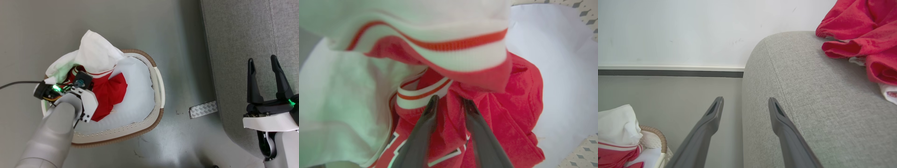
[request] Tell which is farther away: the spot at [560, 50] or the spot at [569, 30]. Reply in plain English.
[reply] The farther one is the spot at [560, 50].
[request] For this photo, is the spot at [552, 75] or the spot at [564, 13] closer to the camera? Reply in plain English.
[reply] the spot at [564, 13]
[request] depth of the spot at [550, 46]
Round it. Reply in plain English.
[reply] I'd say 16 cm.
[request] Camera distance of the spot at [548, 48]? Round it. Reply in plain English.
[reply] Close to 16 cm.
